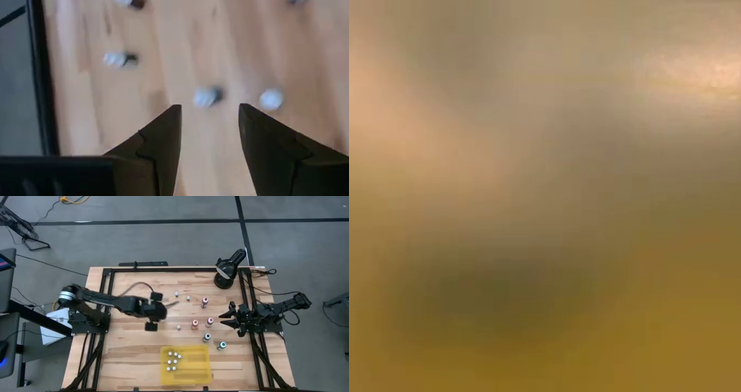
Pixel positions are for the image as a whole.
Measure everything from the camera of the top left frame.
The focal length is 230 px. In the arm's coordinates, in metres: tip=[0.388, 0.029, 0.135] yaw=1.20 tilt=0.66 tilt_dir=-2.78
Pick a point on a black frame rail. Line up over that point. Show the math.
Black frame rail: pixel (39, 53)
Going straight down, the gripper lands at: (263, 110)
Error right in the image ≈ -0.361 m
Error up in the image ≈ 0.092 m
Image right, in the arm's axes = (cos(yaw), sin(yaw)) = (cos(1.20), sin(1.20)) = (0.362, 0.932)
Image up, in the arm's axes = (-sin(yaw), cos(yaw)) = (-0.932, 0.362)
Move = error right × image right + error up × image up = -0.361 × (0.362, 0.932) + 0.092 × (-0.932, 0.362) = (-0.216, -0.303) m
Target = tip + move = (0.388, 0.029) + (-0.216, -0.303) = (0.172, -0.274) m
Length of the move = √((-0.216)² + (-0.303)²) = 0.372 m
Lined up before moving (within 0.02 m)? 0.372 ≥ 0.02, so no
